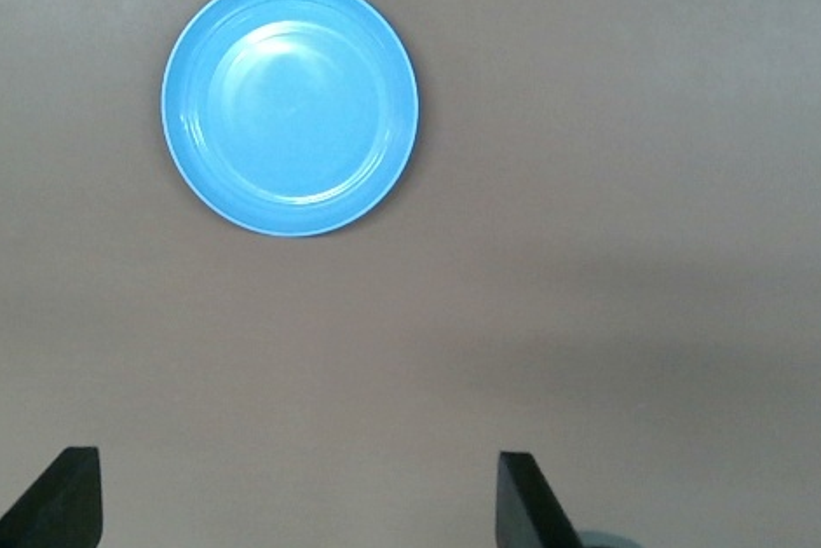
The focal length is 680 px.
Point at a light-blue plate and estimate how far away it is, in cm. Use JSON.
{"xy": [288, 103], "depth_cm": 53.6}
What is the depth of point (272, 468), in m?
0.599
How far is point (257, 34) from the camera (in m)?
0.525
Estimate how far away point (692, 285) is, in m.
0.550
